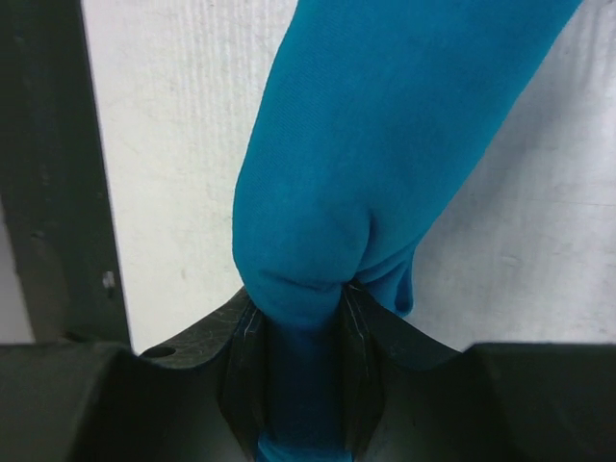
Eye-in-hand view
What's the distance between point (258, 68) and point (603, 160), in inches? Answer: 5.0 inches
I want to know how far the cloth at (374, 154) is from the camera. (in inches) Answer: 3.6 inches
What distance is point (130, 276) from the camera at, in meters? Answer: 0.239 meters
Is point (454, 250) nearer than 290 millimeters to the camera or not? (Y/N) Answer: Y
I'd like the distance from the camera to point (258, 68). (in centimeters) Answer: 15.7 centimeters
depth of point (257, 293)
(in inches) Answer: 4.0 inches
